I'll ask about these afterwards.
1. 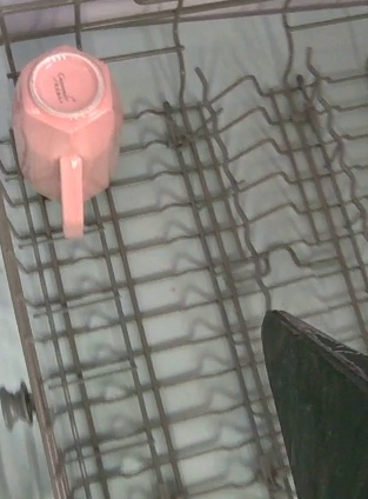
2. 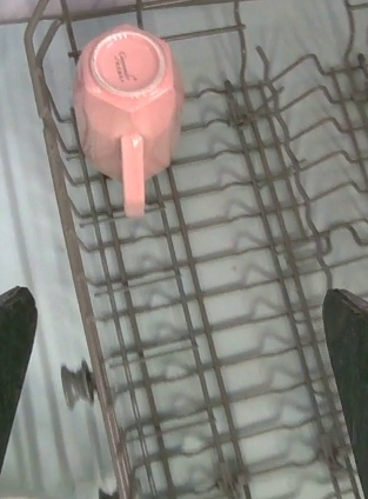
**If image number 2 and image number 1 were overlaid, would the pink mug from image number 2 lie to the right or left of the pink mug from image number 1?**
Right

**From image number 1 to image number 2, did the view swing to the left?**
Yes

